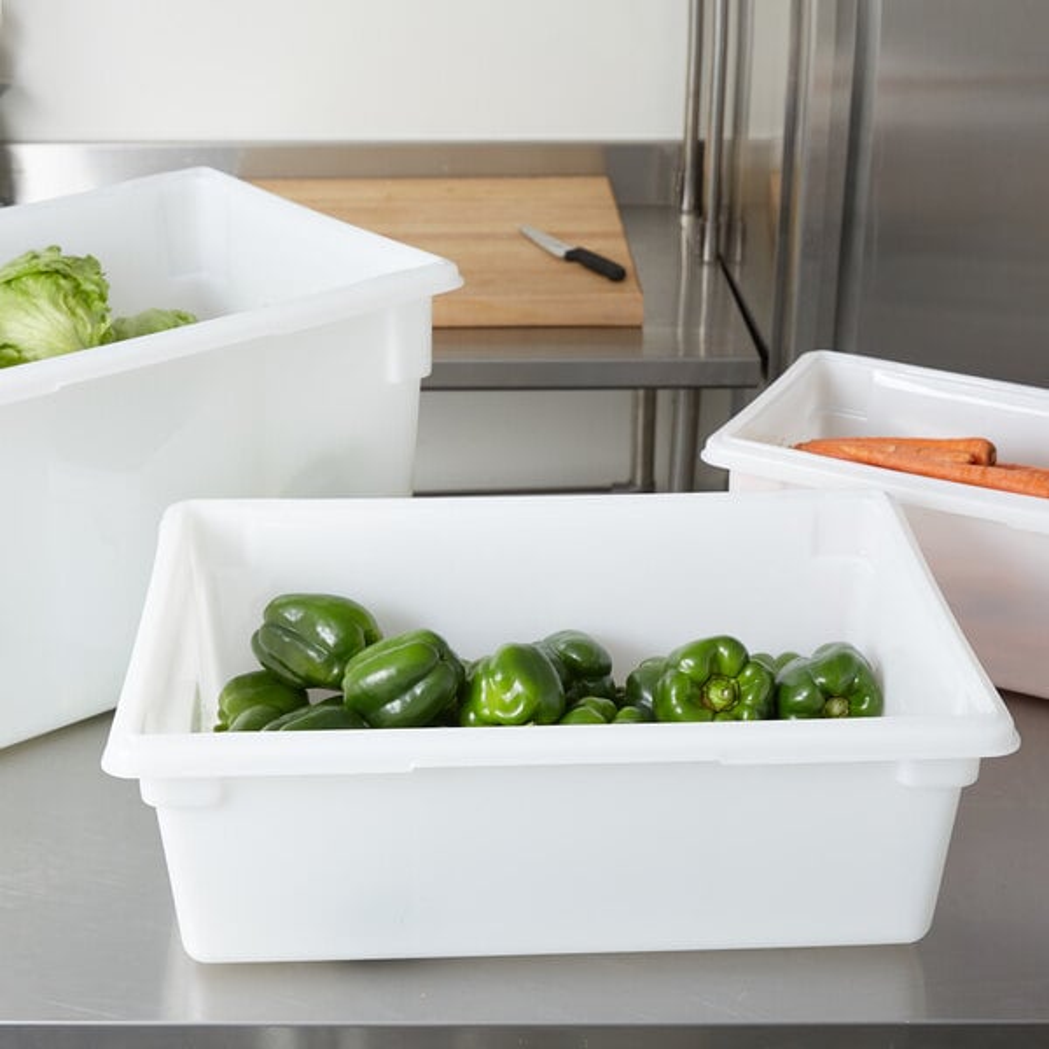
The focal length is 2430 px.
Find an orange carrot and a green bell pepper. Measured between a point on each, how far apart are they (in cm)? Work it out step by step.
Orange carrot: at (915, 446), depth ≈ 221.5 cm
Green bell pepper: at (312, 639), depth ≈ 195.1 cm
Difference in the image plane ≈ 55.1 cm
Depth difference = 221.5 - 195.1 = 26.4 cm
Total distance = √(difference in the image plane² + depth difference²) = √(55.1² + 26.4²) = 61.1 cm
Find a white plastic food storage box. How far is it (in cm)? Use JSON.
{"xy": [558, 785], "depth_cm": 173.8}
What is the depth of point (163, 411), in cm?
199.6
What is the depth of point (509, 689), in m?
1.868
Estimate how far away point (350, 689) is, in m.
1.911
